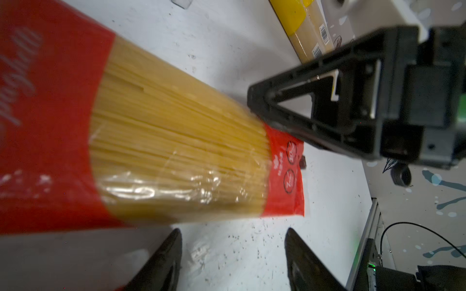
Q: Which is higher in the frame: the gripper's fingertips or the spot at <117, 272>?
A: the gripper's fingertips
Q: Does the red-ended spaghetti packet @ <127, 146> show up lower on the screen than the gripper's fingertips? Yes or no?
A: no
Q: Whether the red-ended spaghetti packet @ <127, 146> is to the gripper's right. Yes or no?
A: no
